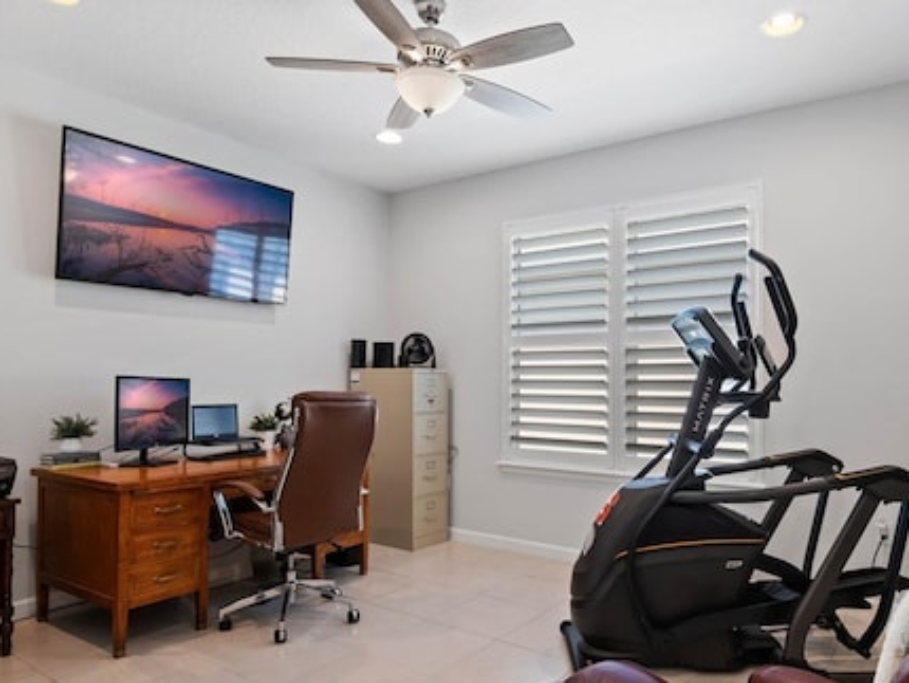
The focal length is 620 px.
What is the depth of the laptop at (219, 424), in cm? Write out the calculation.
Edges: (190, 425), (240, 425)
Actual size ≈ 29.8 cm
Apparent size = 240 - 190 = 50 px
Depth = focal length × actual size / apparent size = 620 × 29.8 / 50 = 369.5 cm
